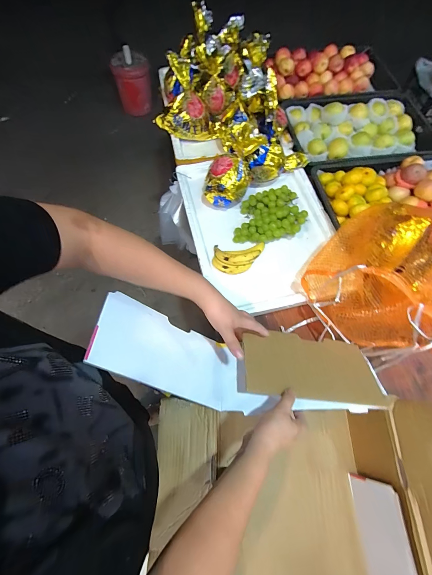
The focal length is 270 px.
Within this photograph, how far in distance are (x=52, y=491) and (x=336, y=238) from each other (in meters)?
0.730

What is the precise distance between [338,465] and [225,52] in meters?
1.363

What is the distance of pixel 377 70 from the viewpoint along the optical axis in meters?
1.208

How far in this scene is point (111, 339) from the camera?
491 millimetres

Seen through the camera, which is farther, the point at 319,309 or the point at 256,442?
the point at 319,309

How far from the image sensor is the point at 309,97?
45.71 inches

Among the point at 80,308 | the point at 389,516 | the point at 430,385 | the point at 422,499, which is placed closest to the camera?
the point at 422,499

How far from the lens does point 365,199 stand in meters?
0.877

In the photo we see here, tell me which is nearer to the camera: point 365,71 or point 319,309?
point 319,309

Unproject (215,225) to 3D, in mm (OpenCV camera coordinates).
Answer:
(-3, -216, 932)

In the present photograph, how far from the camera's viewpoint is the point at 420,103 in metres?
2.015

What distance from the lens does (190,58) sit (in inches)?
40.23

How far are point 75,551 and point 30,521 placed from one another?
4.6cm

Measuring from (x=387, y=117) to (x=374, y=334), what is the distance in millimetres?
975

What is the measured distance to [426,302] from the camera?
54.5 cm

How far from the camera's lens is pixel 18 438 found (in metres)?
0.208

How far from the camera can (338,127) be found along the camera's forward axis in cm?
105.5

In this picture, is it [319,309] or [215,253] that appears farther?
[215,253]

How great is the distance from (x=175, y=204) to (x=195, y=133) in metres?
0.270

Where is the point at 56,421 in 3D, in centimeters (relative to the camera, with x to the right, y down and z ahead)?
(-14.6, 12.3, 24.4)

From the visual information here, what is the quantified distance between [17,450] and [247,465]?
0.272m

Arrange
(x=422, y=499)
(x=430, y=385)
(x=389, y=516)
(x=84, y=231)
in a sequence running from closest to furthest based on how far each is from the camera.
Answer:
(x=84, y=231)
(x=422, y=499)
(x=389, y=516)
(x=430, y=385)

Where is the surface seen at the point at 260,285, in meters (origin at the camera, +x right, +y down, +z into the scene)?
(0.130, -0.006, 0.779)
